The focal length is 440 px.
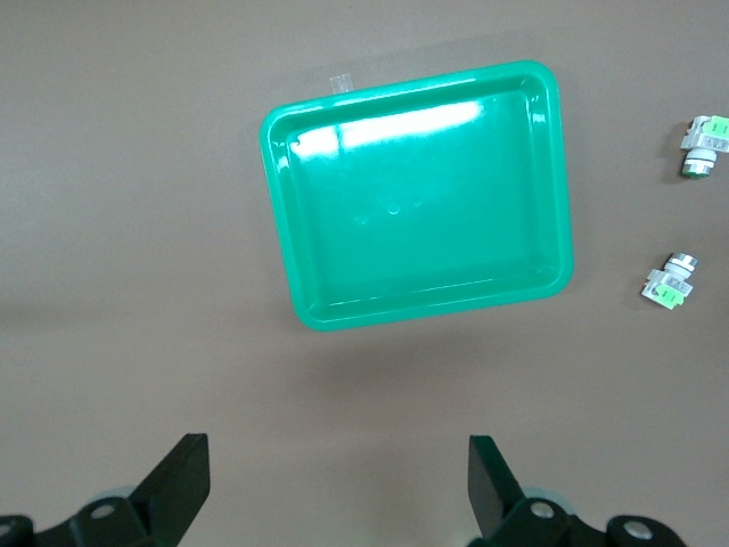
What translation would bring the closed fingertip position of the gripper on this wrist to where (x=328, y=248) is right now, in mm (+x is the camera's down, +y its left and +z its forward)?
(-99, 38, 383)

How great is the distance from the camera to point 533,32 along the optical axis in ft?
1.593

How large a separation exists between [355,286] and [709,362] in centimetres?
46.9

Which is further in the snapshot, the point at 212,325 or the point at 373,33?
the point at 212,325

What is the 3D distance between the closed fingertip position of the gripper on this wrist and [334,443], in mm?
483

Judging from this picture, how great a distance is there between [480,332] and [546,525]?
1.575ft

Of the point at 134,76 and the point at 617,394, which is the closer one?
the point at 134,76

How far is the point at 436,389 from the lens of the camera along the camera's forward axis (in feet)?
1.929

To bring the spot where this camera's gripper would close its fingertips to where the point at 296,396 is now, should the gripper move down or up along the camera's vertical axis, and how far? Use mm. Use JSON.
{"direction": "down", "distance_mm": 97}

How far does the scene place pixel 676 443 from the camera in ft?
1.951

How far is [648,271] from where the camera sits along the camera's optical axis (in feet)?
1.782

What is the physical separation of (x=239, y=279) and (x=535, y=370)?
1.319ft

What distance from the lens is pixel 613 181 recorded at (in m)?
0.520

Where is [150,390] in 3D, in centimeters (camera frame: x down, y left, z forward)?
(15.4, 29.9, 60.3)

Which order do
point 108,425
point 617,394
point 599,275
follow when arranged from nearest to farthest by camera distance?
point 599,275 < point 617,394 < point 108,425

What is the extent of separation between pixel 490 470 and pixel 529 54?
1.634 feet

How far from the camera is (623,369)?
0.573 meters

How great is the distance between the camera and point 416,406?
1.953 feet

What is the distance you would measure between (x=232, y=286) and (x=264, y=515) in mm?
350

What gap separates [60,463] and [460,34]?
2.571 ft

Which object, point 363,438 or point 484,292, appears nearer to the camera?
point 484,292

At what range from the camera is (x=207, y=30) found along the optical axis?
0.495 m

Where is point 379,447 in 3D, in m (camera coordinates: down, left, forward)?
(0.235, -0.016, 0.613)

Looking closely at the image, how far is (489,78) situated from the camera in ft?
1.568

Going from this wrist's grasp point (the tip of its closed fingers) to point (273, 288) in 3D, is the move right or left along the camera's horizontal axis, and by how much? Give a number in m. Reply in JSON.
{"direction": "left", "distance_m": 0.110}

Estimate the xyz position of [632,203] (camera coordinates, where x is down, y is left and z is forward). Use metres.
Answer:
(-0.090, -0.317, 0.525)

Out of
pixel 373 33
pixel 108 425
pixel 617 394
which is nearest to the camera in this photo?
pixel 373 33
